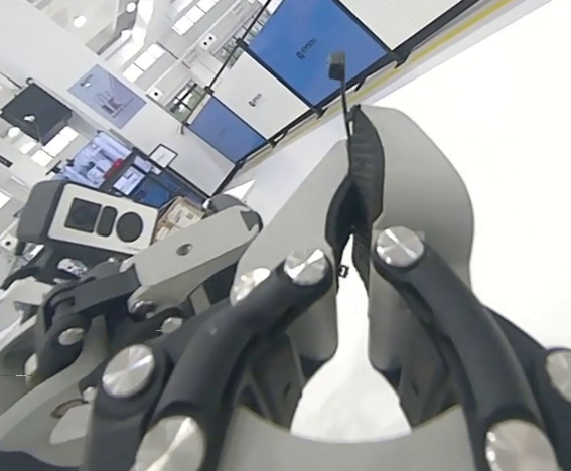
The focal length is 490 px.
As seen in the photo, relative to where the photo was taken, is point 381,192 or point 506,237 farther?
point 506,237

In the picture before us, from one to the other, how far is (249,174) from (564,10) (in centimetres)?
477.1

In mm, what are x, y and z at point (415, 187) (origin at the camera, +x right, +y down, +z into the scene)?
(31, -11, 99)

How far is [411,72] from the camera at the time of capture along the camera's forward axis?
8.983 ft

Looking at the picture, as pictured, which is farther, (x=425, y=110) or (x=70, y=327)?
(x=425, y=110)

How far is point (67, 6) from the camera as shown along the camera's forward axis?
246.37 inches

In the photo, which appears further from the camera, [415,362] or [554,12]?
[554,12]

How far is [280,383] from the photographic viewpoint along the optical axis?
0.306 feet

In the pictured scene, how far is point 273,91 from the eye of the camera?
4.223 meters

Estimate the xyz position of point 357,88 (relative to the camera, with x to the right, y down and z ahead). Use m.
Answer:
(0.636, -1.237, 3.584)

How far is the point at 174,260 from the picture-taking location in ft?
0.627

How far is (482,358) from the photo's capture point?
69 millimetres

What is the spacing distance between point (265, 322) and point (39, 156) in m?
7.012

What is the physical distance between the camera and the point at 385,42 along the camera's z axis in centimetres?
304.0

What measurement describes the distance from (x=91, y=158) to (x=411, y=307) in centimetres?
585.1

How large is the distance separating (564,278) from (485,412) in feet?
0.696

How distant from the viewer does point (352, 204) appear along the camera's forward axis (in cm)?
11.3
